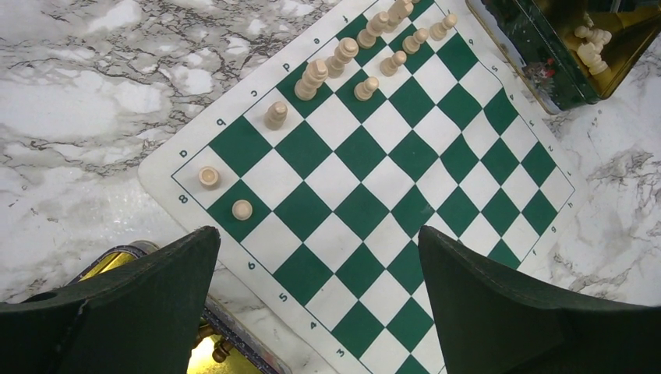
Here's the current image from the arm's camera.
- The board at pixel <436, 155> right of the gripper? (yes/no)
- Yes.
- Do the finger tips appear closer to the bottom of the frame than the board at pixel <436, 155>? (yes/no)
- Yes.
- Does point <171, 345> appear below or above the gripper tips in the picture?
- Below.
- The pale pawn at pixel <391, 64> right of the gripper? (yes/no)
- Yes.
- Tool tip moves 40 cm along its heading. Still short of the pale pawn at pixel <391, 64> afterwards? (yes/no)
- No.
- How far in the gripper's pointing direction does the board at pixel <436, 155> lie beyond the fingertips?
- 15.4 cm.
